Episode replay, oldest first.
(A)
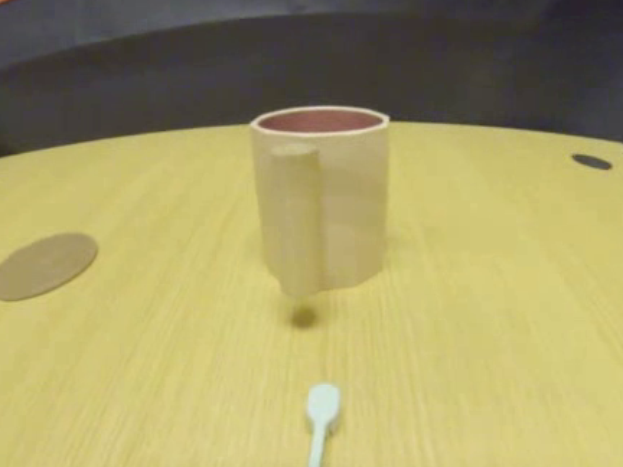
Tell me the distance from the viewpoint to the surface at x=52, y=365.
roughly 21.5 cm

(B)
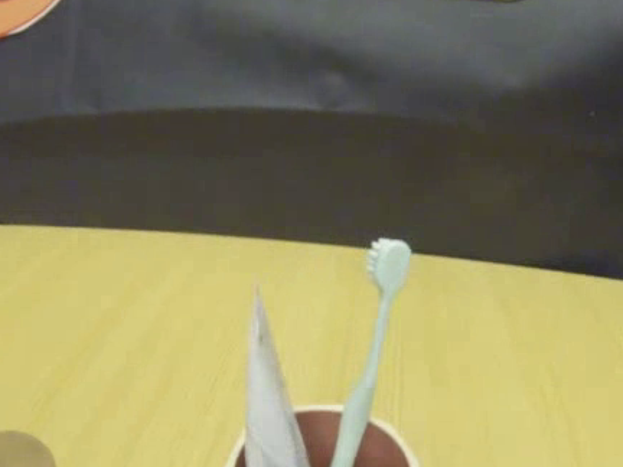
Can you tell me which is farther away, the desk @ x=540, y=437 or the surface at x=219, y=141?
the surface at x=219, y=141

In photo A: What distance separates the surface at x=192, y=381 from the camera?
roughly 20.4 cm

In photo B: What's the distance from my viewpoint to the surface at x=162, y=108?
roughly 49.9 cm

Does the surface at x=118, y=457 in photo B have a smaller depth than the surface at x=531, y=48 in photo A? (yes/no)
yes

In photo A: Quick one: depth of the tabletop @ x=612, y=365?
roughly 19.7 cm

